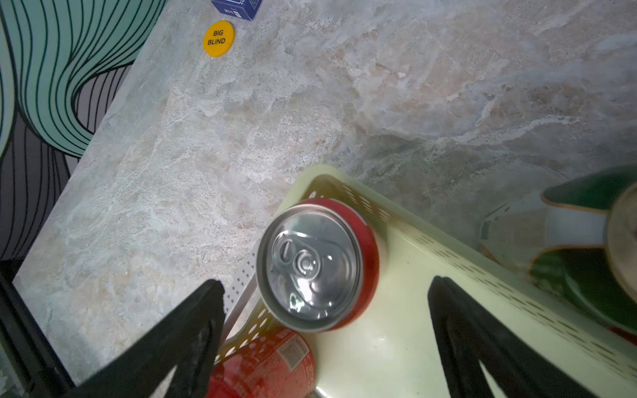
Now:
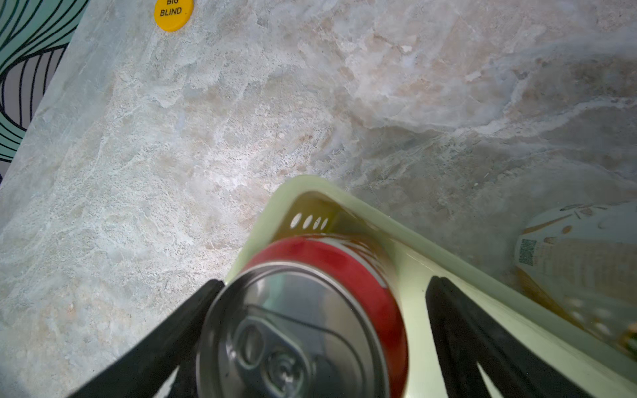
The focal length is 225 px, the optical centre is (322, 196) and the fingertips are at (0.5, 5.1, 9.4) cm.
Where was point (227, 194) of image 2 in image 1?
[255, 185]
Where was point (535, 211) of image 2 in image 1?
[497, 201]
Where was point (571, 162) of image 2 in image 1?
[526, 164]
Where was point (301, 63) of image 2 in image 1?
[318, 84]
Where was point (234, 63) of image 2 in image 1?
[265, 83]
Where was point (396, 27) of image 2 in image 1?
[393, 58]
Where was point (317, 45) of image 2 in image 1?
[331, 70]
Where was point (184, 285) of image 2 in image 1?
[218, 257]
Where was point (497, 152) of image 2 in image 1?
[469, 156]
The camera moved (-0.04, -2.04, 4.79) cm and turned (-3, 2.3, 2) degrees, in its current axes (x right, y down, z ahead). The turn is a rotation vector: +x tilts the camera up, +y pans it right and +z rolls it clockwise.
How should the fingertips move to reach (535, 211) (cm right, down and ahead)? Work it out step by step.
In image 1: (497, 201)
Lens distortion: small
Without the rotation = (497, 201) rotated by (3, -2.3, -2) degrees = (483, 183)
Shift in x = 483 - 535 = -52 px
Pixels from centre = 483 - 322 = 161 px
Depth = (focal length * move right - pixels from centre * move ahead) / shift = (225 * (-0.04) - 161 * 4.79) / (-52) = (-9 - 771.19) / (-52) = -780.19 / (-52) = 15.0 cm
Right of the camera = (x - centre x) * depth / focal length = (535 - 322) * 15.0 / 225 = 14.2 cm
Down from the camera = (y - centre y) * depth / focal length = (211 - 196) * 15.0 / 225 = 1.0 cm
From the fingertips = (right, down, depth) - fingertips = (14.2, 1.0, 15.0) - (0.5, 5.1, 9.4) = (13.7, -4.1, 5.6) cm
If I closed now, would that point be between the fingertips? no
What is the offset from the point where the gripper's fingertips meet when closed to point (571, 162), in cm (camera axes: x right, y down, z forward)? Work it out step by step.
In image 1: (526, 164)
Lens distortion: small
Without the rotation = (526, 164) rotated by (3, -2.3, -2) degrees = (511, 146)
Shift in x = 511 - 571 = -60 px
Pixels from centre = 511 - 322 = 189 px
Depth = (focal length * move right - pixels from centre * move ahead) / shift = (225 * (-0.04) - 189 * 4.79) / (-60) = (-9 - 905.31) / (-60) = -914.31 / (-60) = 15.2 cm
Right of the camera ~ 17.0 cm
Down from the camera ~ -2.2 cm
From the fingertips = (right, down, depth) - fingertips = (17.0, -2.2, 15.2) - (0.5, 5.1, 9.4) = (16.5, -7.3, 5.8) cm
If I closed now, would that point be between the fingertips? no
